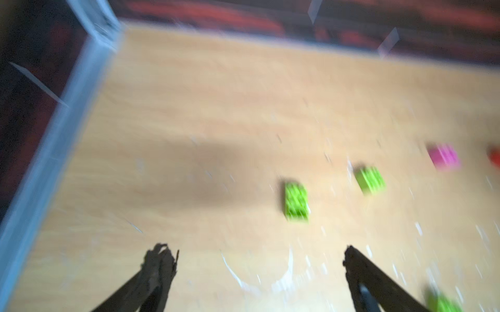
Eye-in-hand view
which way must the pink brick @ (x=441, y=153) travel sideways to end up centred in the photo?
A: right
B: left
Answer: B
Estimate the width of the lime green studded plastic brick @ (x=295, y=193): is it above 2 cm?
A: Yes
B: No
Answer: A
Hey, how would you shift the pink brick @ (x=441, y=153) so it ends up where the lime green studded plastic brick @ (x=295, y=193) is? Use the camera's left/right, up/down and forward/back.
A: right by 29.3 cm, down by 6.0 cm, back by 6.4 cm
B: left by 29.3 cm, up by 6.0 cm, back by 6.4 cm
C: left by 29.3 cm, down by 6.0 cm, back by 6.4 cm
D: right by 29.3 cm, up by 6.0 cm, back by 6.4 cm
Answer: C
